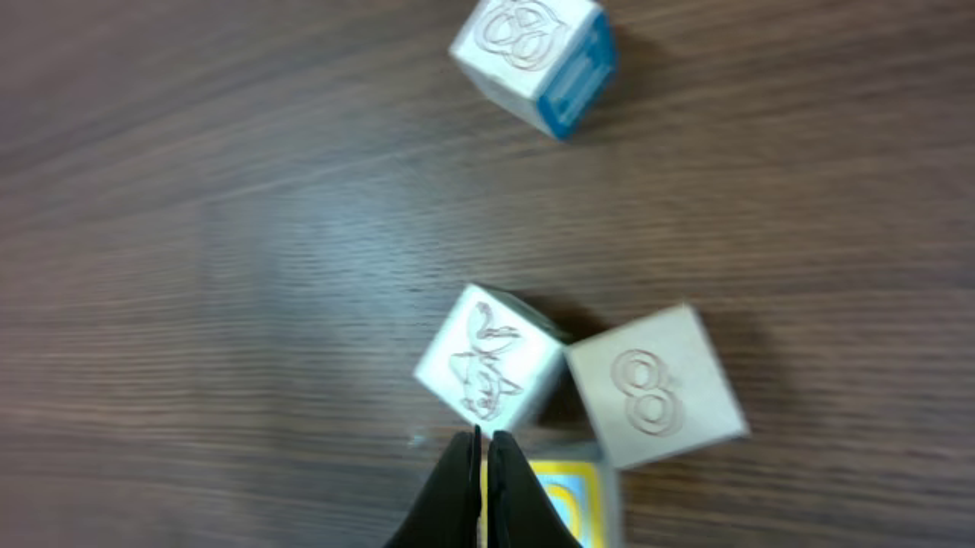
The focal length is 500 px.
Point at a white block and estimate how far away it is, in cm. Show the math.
Location: (648, 373)
Endpoints: (630, 322), (679, 452)
Apparent size = sqrt((679 - 630)^2 + (452 - 322)^2) = 139 px
True size: about 3.0 cm
Depth = focal length * true size / apparent size = 500 * 3.0 / 139 = 10.8 cm
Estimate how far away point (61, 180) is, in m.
0.251
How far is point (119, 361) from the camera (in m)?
0.220
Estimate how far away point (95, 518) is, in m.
0.215
